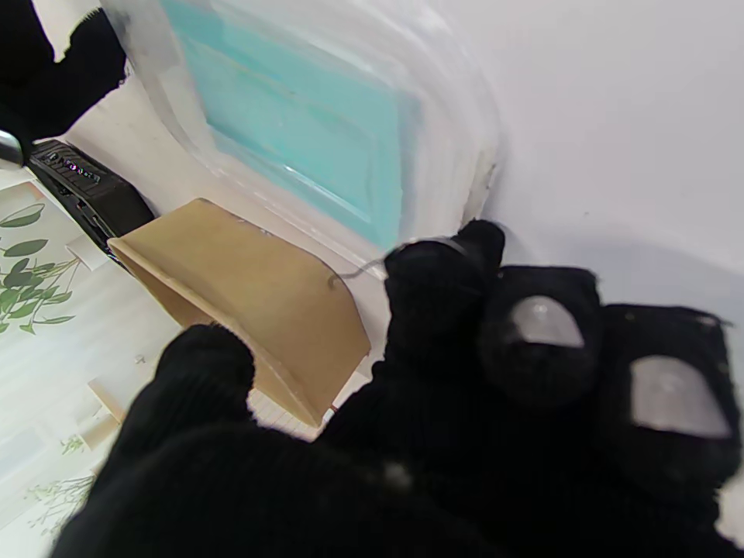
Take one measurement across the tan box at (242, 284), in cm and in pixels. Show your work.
Physical size ≈ 15.2 cm
Endpoints: (161, 217), (350, 375)
Size in pixels = √((350 − 161)² + (375 − 217)²) = 246 px
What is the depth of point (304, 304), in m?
0.227
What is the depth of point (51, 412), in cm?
56.4
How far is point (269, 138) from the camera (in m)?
0.173
